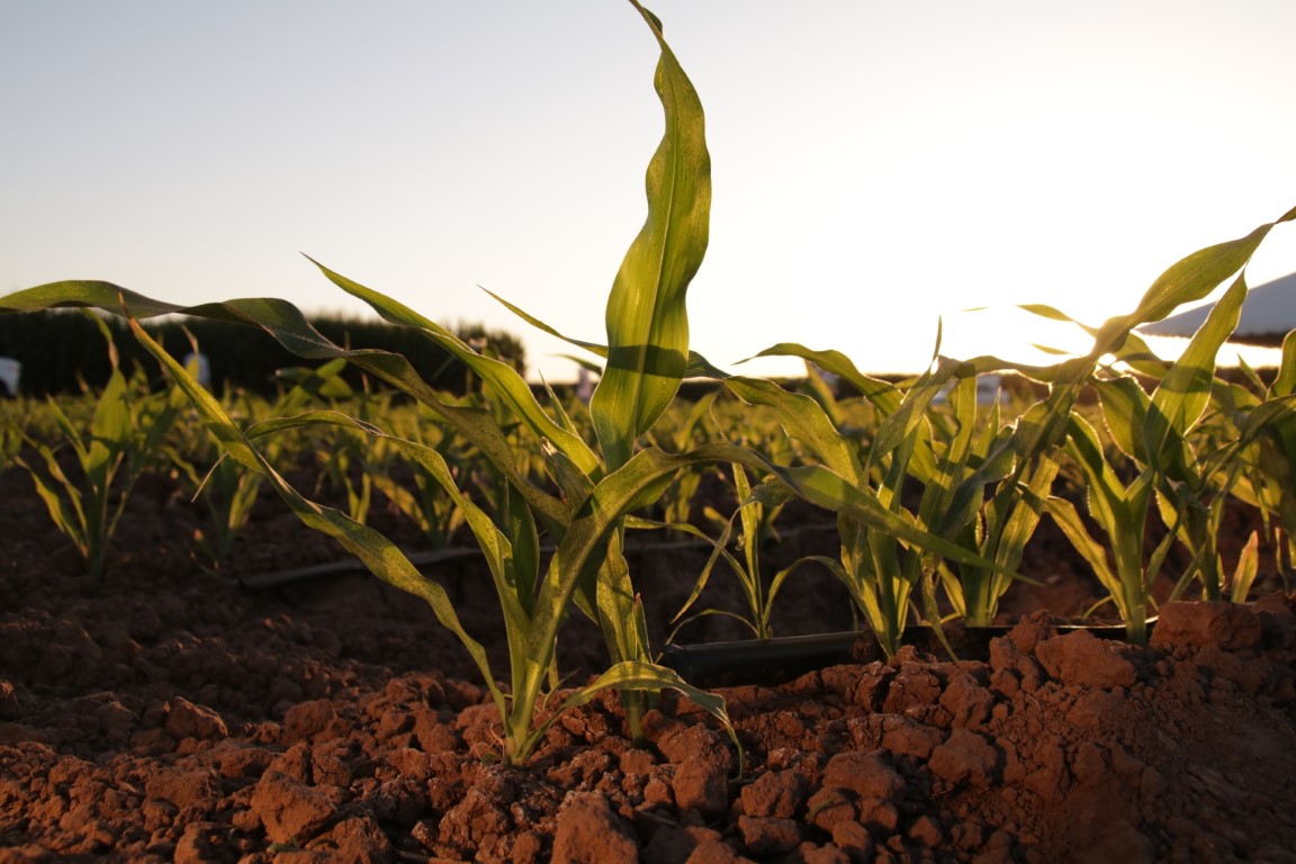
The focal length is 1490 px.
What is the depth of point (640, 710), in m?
1.065
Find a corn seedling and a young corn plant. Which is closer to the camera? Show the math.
Corn seedling: pixel (101, 460), depth: about 169.2 cm
Young corn plant: pixel (867, 487), depth: about 107.3 cm
Depths: 107.3 < 169.2
Answer: young corn plant
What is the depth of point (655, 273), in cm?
99.7
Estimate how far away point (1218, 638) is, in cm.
108.4
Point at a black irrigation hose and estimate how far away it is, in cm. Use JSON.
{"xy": [825, 653], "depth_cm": 118.4}
